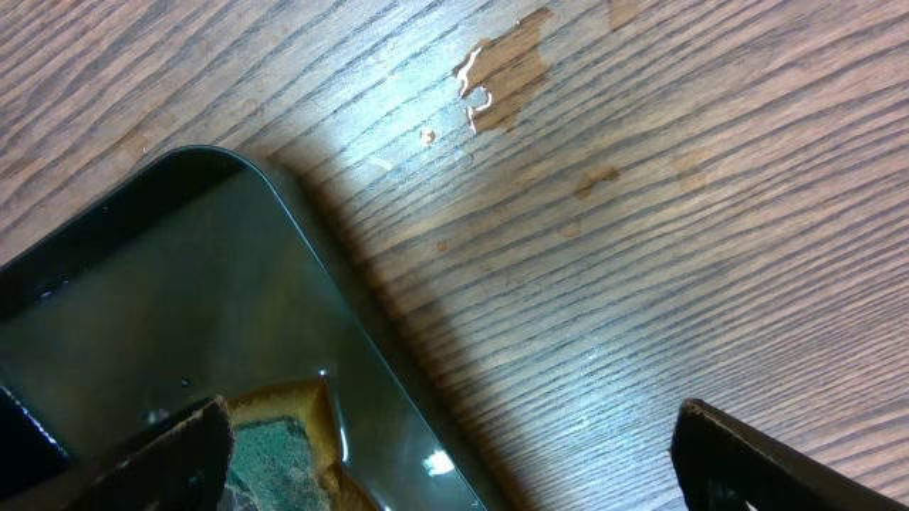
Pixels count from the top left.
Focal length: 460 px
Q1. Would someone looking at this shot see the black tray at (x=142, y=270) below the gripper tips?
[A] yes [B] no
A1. [B] no

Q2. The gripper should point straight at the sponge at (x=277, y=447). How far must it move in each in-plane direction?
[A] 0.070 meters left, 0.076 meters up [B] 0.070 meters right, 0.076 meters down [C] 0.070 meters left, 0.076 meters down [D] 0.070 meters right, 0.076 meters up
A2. [C] 0.070 meters left, 0.076 meters down

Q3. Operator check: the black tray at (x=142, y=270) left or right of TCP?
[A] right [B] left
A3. [B] left

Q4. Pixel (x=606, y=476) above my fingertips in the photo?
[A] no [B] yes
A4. [A] no

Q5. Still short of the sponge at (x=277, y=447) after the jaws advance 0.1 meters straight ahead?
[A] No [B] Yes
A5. [A] No

